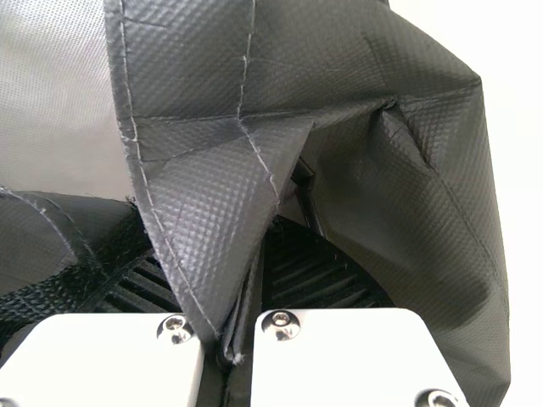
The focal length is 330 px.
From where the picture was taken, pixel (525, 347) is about 10.7 inches away.
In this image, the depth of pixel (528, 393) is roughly 10.0 inches.
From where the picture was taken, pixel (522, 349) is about 10.7 inches away.
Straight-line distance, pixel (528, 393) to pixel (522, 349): 1.2 inches.
